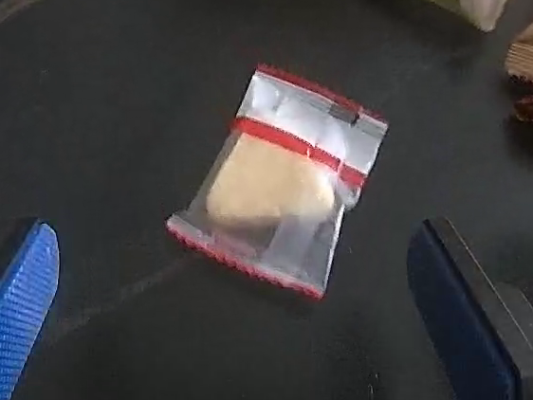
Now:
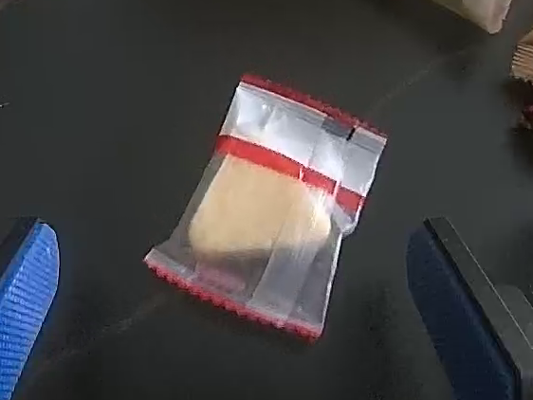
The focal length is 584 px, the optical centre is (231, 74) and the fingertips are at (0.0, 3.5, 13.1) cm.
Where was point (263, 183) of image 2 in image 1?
[274, 158]
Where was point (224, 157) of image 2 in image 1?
[239, 136]
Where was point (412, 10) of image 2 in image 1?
[414, 12]
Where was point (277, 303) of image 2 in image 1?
[283, 266]
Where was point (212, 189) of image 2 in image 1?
[228, 163]
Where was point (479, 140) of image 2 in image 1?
[477, 133]
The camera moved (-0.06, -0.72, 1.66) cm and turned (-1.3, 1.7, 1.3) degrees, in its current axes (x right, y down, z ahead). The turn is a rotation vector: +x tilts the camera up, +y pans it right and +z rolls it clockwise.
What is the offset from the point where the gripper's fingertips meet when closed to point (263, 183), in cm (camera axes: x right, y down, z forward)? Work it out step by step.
In image 1: (274, 158)
Lens distortion: small
Without the rotation = (274, 158) rotated by (1.3, -1.7, -1.3) degrees = (258, 144)
Disparity in y = 144 - 183 = -39 px
Pixels from centre = 144 - 74 = 70 px
Depth = (focal length * move down - pixels from centre * move ahead) / disparity = (584 * (-0.72) - 70 * 1.66) / (-39) = (-420.48 - 116.2) / (-39) = -536.68 / (-39) = 13.8 cm
Right of the camera = (x - centre x) * depth / focal length = (263 - 231) * 13.8 / 584 = 0.8 cm
Down from the camera = (y - centre y) * depth / focal length = (183 - 74) * 13.8 / 584 = 2.6 cm
From the fingertips = (right, down, depth) - fingertips = (0.8, 2.6, 13.8) - (0.0, 3.5, 13.1) = (0.8, -0.9, 0.7) cm
Is that point where the fingertips would close? maybe
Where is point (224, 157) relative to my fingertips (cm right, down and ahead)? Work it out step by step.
In image 1: (239, 136)
Lens distortion: small
Without the rotation = (239, 136) rotated by (1.3, -1.7, -1.3) degrees = (223, 123)
Disparity in y = 123 - 157 = -34 px
Pixels from centre = 123 - 74 = 49 px
Depth = (focal length * move down - pixels from centre * move ahead) / disparity = (584 * (-0.72) - 49 * 1.66) / (-34) = (-420.48 - 81.34) / (-34) = -501.82 / (-34) = 14.8 cm
Right of the camera = (x - centre x) * depth / focal length = (224 - 231) * 14.8 / 584 = -0.2 cm
Down from the camera = (y - centre y) * depth / focal length = (157 - 74) * 14.8 / 584 = 2.1 cm
From the fingertips = (right, down, depth) - fingertips = (-0.2, 2.1, 14.8) - (0.0, 3.5, 13.1) = (-0.2, -1.4, 1.7) cm
Is that point where the fingertips would close? no
